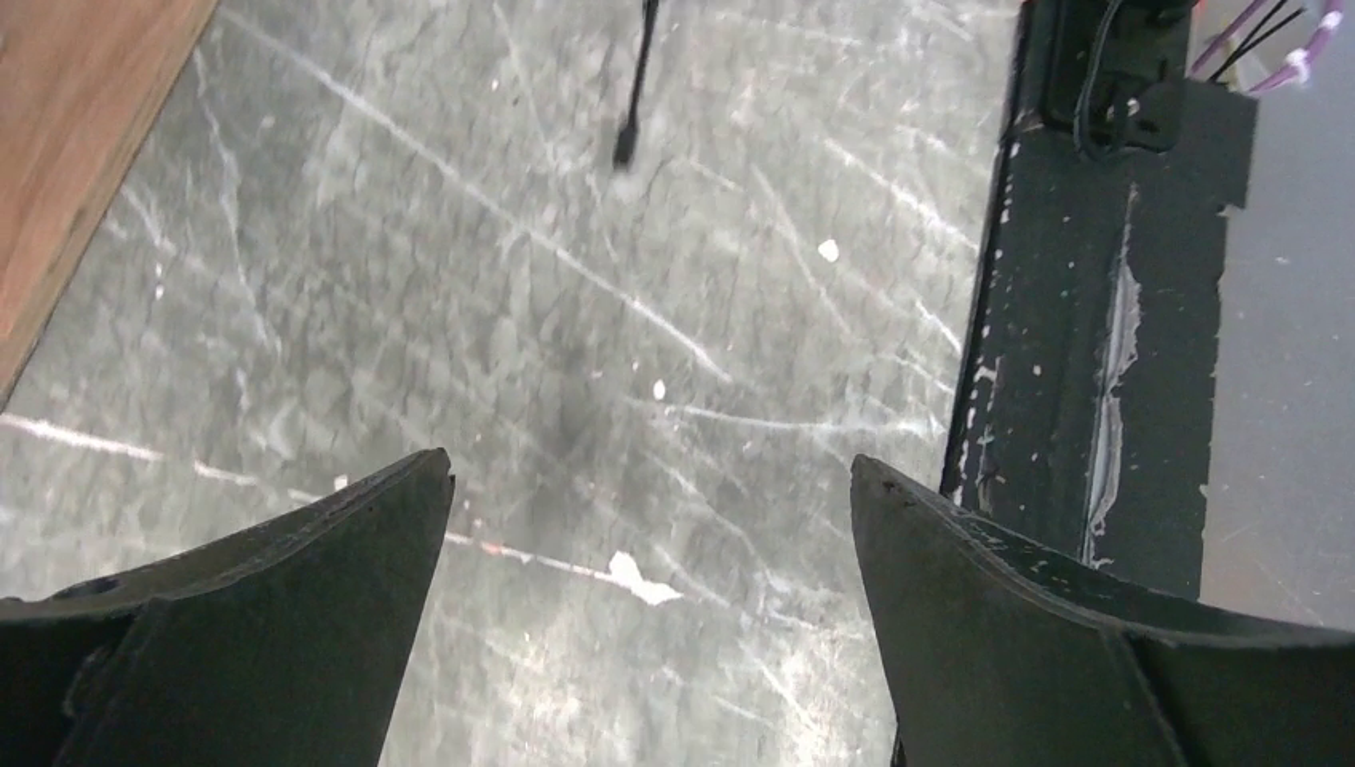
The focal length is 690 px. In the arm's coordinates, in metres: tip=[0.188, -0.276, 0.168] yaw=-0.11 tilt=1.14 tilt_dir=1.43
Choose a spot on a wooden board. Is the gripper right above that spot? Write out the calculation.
Wooden board: at (91, 51)
Where the gripper would land: (643, 517)
Gap right in the picture ≈ -0.256 m
Gap up in the picture ≈ 0.205 m
Picture right, in the arm's axes = (cos(yaw), sin(yaw)) = (cos(-0.11), sin(-0.11)) = (0.994, -0.110)
Picture up, in the arm's axes = (-sin(yaw), cos(yaw)) = (0.110, 0.994)
Move = gap right × picture right + gap up × picture up = -0.256 × (0.994, -0.110) + 0.205 × (0.110, 0.994) = (-0.232, 0.232) m
New position = tip + move = (0.188, -0.276) + (-0.232, 0.232) = (-0.044, -0.044) m
Length of the move = √((-0.232)² + 0.232²) = 0.328 m
Lined up (within 0.02 m)? 0.328 ≥ 0.02, so no
